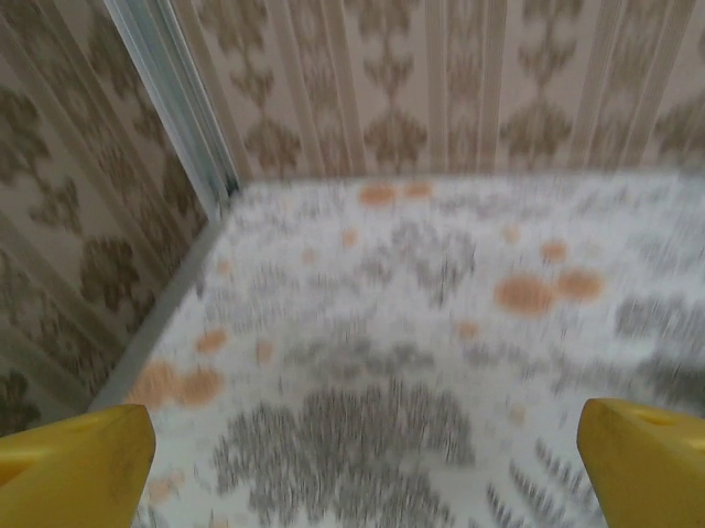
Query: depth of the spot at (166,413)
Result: About 28.8 cm.
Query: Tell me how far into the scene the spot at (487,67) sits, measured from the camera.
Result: About 39.4 cm.
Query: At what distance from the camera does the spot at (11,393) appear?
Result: About 29.6 cm.
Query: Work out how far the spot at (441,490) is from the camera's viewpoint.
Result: About 22.9 cm.
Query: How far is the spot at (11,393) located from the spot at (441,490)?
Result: About 29.5 cm.
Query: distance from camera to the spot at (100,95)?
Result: About 36.6 cm.
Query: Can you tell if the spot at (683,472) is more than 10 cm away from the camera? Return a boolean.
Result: False
